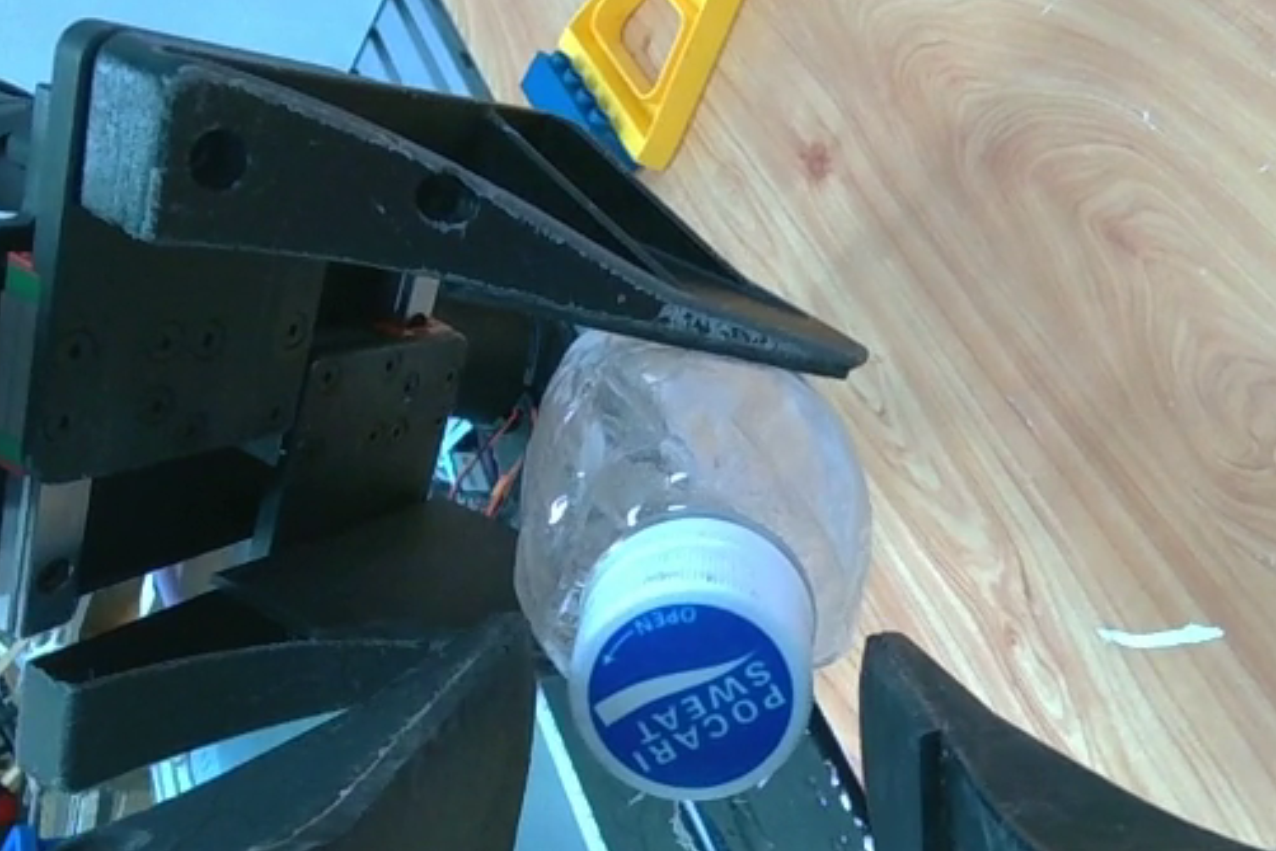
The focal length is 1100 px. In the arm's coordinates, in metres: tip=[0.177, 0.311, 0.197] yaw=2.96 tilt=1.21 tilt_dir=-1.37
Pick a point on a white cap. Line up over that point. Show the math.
White cap: pixel (690, 666)
Where the gripper would land: (1219, 665)
Offset right in the image ≈ 0.014 m, ignoring height (the point only appears left of the landing spot because of the viewpoint)
Offset up in the image ≈ -0.004 m
Image right, in the arm's axes = (cos(yaw), sin(yaw)) = (cos(2.96), sin(2.96)) = (-0.984, 0.181)
Image up, in the arm's axes = (-sin(yaw), cos(yaw)) = (-0.181, -0.984)
Move = offset right × image right + offset up × image up = 0.014 × (-0.984, 0.181) + (-0.004) × (-0.181, -0.984) = (-0.013, 0.006) m
New position = tip + move = (0.177, 0.311) + (-0.013, 0.006) = (0.164, 0.317) m
Distance to move = √((-0.013)² + 0.006²) = 0.014 m
Lined up before the move (within 0.02 m)? 0.014 < 0.02, so yes
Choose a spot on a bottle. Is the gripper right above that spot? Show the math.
Bottle: pixel (690, 552)
Where the gripper would land: (1219, 665)
Offset right in the image ≈ 0.011 m, ignoring height (the point only appears left of the landing spot because of the viewpoint)
Offset up in the image ≈ 0.010 m
Image right, in the arm's axes = (cos(yaw), sin(yaw)) = (cos(2.96), sin(2.96)) = (-0.984, 0.181)
Image up, in the arm's axes = (-sin(yaw), cos(yaw)) = (-0.181, -0.984)
Move = offset right × image right + offset up × image up = 0.011 × (-0.984, 0.181) + 0.010 × (-0.181, -0.984) = (-0.013, -0.008) m
New position = tip + move = (0.177, 0.311) + (-0.013, -0.008) = (0.164, 0.303) m
Distance to move = √((-0.013)² + (-0.008)²) = 0.015 m
Lined up (within 0.02 m)? 0.015 < 0.02, so yes
